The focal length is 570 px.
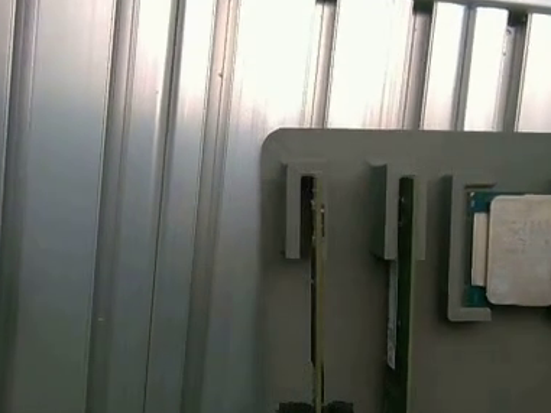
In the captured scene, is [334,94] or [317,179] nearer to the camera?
[317,179]

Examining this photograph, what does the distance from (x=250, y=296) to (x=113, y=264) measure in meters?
0.058

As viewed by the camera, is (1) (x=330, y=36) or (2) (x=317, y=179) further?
(1) (x=330, y=36)

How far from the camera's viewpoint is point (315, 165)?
209 mm

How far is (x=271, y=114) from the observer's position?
0.770 ft

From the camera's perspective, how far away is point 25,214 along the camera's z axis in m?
0.232

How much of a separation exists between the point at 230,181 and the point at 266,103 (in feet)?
0.115

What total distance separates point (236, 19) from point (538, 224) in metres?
0.145

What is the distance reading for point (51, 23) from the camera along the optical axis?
0.759 ft

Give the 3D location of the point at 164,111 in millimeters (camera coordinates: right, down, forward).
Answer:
(-45, -39, 235)

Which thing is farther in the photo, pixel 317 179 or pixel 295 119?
pixel 295 119

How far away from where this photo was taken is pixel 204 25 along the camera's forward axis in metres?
0.235

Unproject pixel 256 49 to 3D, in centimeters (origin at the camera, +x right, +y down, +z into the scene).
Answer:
(-0.8, -6.4, 23.5)

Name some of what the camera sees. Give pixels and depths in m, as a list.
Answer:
- grey holder tray (540, 384): 0.234 m

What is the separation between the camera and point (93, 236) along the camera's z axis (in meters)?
0.233

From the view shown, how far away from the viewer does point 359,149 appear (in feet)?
0.756

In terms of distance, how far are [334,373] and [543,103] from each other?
142 mm

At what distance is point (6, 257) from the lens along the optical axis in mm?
232
